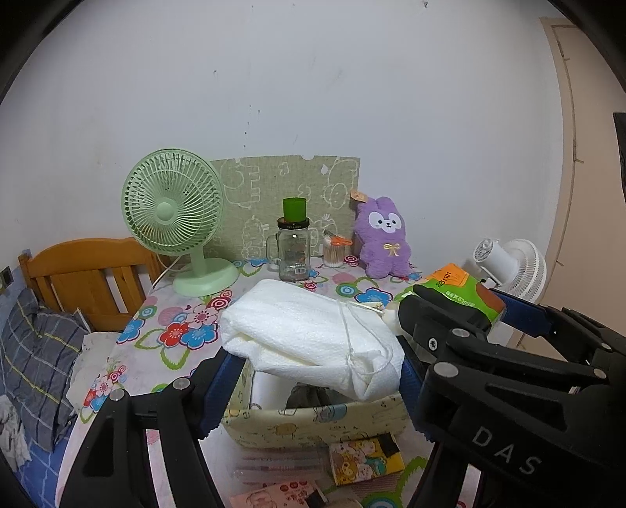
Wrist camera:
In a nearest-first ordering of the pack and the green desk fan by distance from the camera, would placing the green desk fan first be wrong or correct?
wrong

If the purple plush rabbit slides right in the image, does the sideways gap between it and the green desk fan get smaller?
no

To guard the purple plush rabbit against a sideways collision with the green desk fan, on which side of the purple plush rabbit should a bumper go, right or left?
left

